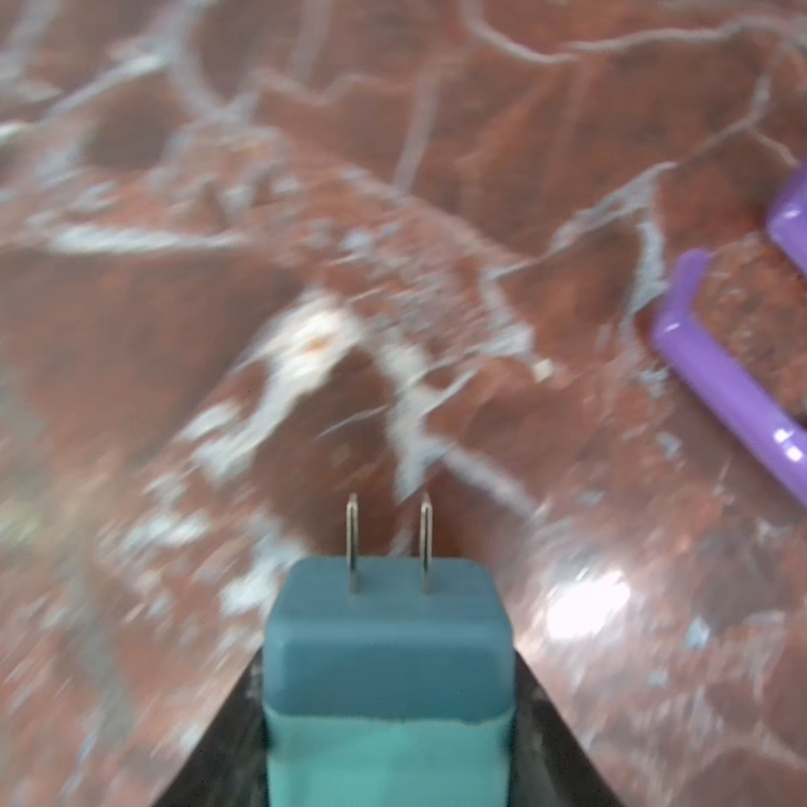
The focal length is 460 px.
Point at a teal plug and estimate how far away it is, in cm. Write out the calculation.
Location: (387, 634)
Opposite edges: (263, 651), (513, 651)
Size in the image = 513 − 263 = 250 px
Physical size ≈ 3.9 cm
Distance = focal length × physical size / size in the image = 460 × 3.9 / 250 = 7.2 cm
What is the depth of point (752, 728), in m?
0.11
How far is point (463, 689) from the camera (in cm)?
7.0
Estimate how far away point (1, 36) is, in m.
0.11
